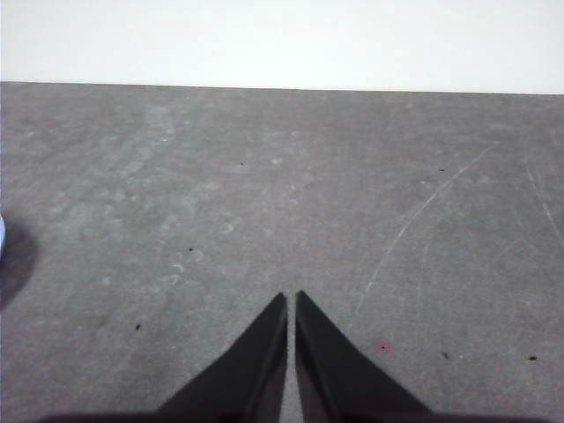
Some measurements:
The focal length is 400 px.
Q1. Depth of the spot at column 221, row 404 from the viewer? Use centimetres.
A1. Approx. 6.8 centimetres

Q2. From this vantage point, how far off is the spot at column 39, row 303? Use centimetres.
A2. Approx. 28.0 centimetres

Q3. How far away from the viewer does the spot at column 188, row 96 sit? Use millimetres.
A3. Approx. 670 millimetres

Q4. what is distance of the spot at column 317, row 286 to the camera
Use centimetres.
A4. Approx. 29.7 centimetres

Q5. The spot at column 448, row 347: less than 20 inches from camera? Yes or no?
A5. Yes

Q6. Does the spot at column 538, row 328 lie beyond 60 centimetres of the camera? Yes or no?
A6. No

